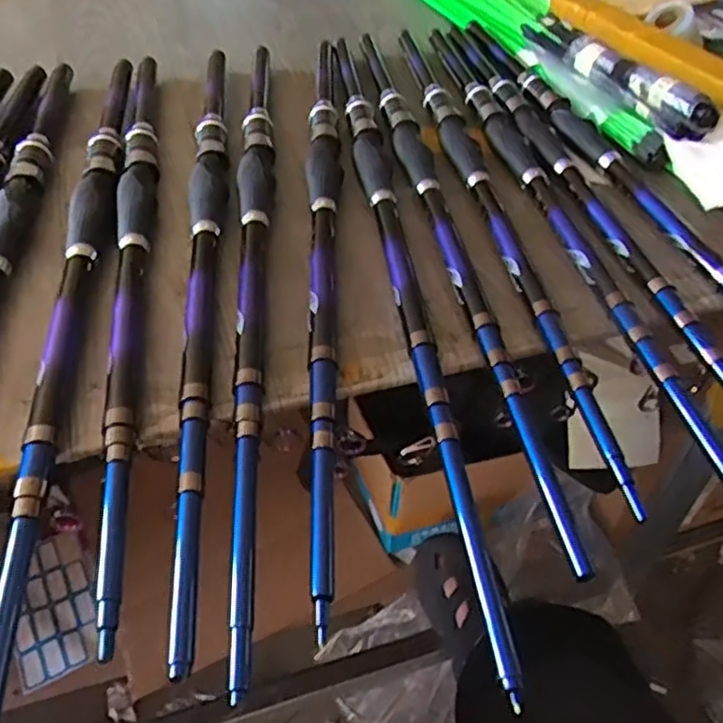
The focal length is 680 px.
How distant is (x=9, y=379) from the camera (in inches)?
17.05

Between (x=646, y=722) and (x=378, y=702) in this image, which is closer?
(x=646, y=722)

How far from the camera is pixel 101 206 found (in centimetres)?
53.0

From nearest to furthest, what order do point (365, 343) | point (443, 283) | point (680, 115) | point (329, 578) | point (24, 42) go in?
point (329, 578) < point (365, 343) < point (443, 283) < point (680, 115) < point (24, 42)

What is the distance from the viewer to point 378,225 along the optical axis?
1.779 ft

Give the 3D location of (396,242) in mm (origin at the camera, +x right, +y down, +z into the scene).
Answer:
(27, -91, 519)

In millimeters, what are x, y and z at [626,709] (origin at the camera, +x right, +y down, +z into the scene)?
(198, 260, 508)

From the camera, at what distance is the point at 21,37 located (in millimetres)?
823

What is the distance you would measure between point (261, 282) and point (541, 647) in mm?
359

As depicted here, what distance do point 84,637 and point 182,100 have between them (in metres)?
0.732

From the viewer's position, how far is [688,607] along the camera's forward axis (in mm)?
1175

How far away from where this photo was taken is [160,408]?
0.416 metres

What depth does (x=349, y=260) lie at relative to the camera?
51.9 centimetres

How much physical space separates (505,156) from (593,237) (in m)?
0.131

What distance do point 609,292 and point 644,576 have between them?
25.53 inches

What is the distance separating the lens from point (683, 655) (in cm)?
110.6

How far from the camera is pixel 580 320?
499 mm

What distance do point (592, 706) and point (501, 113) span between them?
20.93 inches

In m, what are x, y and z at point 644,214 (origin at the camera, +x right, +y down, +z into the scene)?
(0.239, -0.124, 0.573)

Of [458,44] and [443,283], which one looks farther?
[458,44]

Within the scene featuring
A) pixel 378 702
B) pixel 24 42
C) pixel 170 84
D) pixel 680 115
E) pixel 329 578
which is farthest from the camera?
pixel 378 702

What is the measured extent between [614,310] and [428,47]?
0.480m
